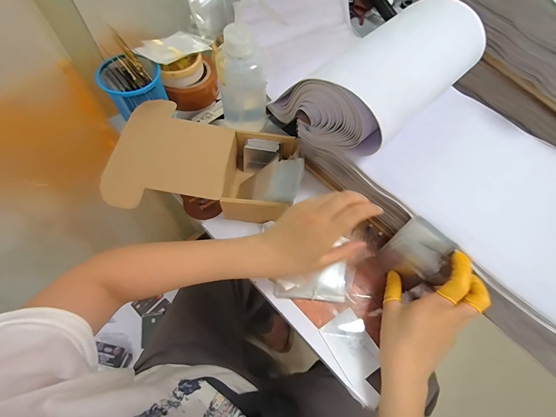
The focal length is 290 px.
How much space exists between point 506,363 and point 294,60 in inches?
66.11

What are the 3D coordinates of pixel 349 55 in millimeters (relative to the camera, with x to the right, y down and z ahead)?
(105, -225, 422)

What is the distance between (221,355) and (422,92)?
0.573 meters

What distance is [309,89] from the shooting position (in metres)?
0.391

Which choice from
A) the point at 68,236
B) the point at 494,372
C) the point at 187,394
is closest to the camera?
the point at 187,394

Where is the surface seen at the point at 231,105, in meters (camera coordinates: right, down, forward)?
(-0.079, -0.173, 0.484)

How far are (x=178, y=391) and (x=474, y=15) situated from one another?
0.655 meters

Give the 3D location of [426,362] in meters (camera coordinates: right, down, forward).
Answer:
(0.168, 0.173, 0.324)

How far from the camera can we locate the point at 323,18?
58.4 centimetres

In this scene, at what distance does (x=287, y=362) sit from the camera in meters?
0.995

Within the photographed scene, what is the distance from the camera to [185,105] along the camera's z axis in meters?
0.533

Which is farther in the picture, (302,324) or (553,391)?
(553,391)

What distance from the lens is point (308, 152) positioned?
1.465 ft

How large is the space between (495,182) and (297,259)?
0.328m

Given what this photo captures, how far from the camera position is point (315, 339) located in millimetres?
368

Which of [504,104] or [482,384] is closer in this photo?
[504,104]

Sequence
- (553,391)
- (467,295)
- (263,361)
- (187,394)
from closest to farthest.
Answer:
(467,295), (187,394), (263,361), (553,391)

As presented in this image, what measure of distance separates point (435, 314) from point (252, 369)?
0.406 meters

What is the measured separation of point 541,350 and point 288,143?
417 millimetres

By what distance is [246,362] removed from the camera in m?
0.590

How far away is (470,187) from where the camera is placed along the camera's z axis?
1.393ft

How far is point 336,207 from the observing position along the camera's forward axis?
31.1 centimetres

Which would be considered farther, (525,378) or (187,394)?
(525,378)
